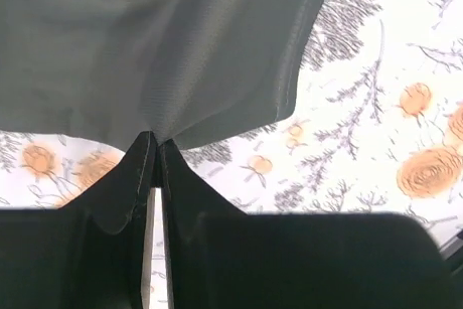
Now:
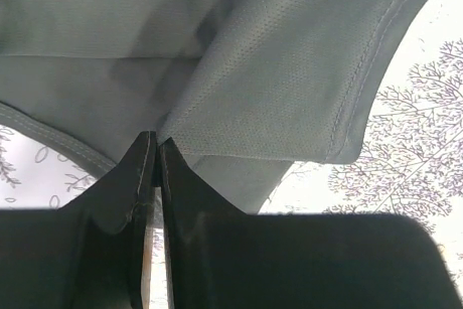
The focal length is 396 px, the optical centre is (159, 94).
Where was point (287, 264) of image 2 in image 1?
on the gripper
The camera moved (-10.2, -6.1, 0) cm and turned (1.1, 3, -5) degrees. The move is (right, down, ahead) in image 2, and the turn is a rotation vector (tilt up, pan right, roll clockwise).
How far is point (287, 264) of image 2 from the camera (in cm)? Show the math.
In image 1: it moves with the camera, so can't triangulate
Estimated depth: about 3.0 cm
